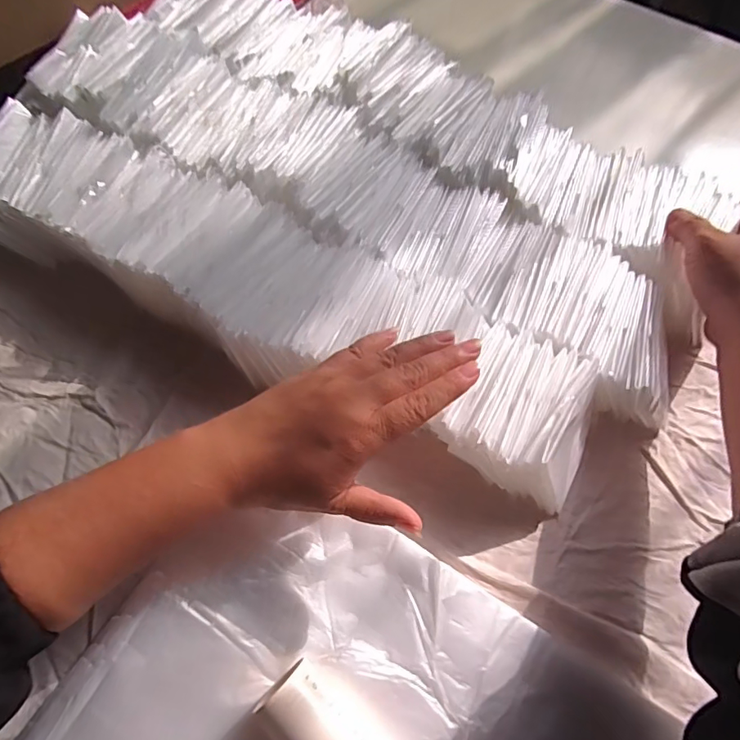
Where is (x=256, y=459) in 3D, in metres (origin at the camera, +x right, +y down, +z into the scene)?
(-0.059, 0.046, 0.242)

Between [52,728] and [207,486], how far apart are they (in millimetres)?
166

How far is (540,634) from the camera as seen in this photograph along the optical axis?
29.8cm

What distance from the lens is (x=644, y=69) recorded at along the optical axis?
21.96 inches

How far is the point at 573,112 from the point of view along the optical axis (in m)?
0.537

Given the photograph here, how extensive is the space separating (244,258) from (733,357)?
1.021 feet

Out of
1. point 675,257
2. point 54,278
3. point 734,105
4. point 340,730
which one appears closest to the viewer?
point 340,730

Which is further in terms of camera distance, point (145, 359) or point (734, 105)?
point (734, 105)

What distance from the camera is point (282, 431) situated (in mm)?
249

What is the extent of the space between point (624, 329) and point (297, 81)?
0.303 meters

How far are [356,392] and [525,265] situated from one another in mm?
186

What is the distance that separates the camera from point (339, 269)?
33.7cm

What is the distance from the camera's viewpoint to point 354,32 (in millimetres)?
429

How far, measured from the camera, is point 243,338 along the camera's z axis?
30.7cm

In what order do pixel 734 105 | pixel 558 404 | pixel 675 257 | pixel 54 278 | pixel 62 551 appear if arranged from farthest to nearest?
pixel 734 105
pixel 675 257
pixel 54 278
pixel 558 404
pixel 62 551

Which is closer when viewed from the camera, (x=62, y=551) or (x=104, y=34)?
(x=62, y=551)

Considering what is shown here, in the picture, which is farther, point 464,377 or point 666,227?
point 666,227

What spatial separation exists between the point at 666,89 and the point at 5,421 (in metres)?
0.659

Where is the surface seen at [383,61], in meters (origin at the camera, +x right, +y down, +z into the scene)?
(0.007, -0.232, 0.409)

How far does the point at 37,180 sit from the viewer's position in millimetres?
336

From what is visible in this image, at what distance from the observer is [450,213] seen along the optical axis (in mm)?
379

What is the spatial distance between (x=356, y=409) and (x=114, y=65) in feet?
1.064

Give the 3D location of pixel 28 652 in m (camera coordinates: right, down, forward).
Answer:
(-0.159, 0.132, 0.199)
